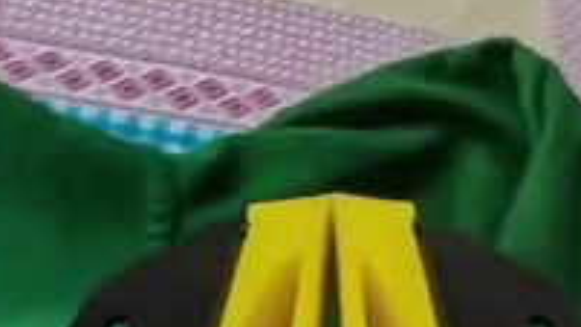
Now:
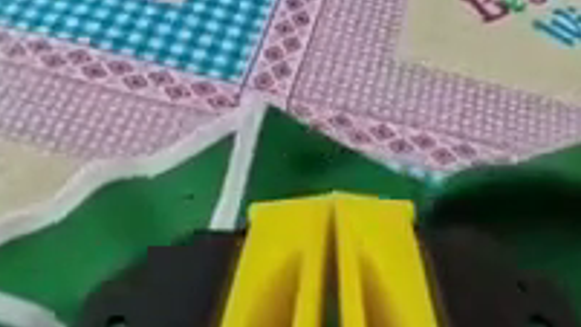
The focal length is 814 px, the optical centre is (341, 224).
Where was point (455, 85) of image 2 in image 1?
out of view
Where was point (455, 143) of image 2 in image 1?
[199, 79]
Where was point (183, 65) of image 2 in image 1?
out of view
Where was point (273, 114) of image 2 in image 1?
out of view
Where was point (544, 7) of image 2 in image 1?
out of view
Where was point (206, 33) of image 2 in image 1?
out of view
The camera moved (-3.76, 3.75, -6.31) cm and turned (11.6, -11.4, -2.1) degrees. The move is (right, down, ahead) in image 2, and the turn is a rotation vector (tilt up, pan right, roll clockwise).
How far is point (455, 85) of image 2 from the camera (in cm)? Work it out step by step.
Match in image 1: out of view, so can't triangulate
Estimated depth ≈ 33.6 cm
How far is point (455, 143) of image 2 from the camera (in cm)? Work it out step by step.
Match in image 1: (199, 79)
Lens distortion: small
Without the rotation = (199, 79) rotated by (-11.6, 11.4, 2.1) degrees = (366, 245)
Shift in y = 245 - 143 = 102 px
Pixels from centre = 245 - 224 = 21 px
Depth = (focal length * move down - pixels from centre * move ahead) / shift = (814 * 3.75 - 21 * (-6.31)) / 102 = (3052.5 - (-132.51)) / 102 = 3185.01 / 102 = 31.2 cm
